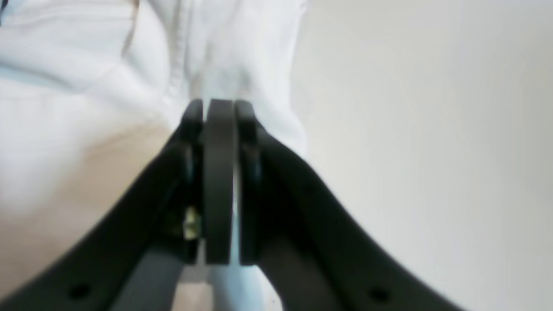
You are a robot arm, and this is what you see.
range to pixel [504, 95]: 8.6 inches.
pixel [489, 209] distance from viewpoint: 7.7 inches.
additional distance pixel [503, 157] beyond pixel [343, 171]: 1.1 inches.
depth of pixel [413, 251]: 6.9 inches.
pixel [551, 184] distance to camera: 8.2 inches.
distance pixel [42, 259] to pixel [343, 171]: 5.1 inches.
Euclidean distance pixel [489, 209] to pixel [503, 157]: 1.2 inches.
sensor-to-pixel [42, 259] distance: 5.1 inches.
